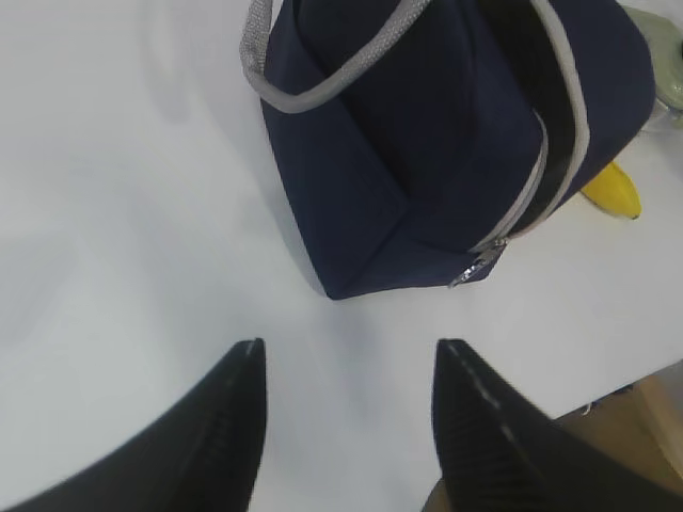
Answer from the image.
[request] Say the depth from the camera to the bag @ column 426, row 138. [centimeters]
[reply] 27.0cm
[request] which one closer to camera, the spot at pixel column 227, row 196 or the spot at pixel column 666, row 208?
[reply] The spot at pixel column 227, row 196
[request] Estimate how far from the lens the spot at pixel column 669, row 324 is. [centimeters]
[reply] 46.1cm
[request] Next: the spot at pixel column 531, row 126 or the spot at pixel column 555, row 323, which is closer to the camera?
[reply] The spot at pixel column 531, row 126
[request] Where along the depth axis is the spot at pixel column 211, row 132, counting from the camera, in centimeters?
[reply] 42.3cm
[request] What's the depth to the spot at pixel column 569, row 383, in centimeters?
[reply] 40.2cm
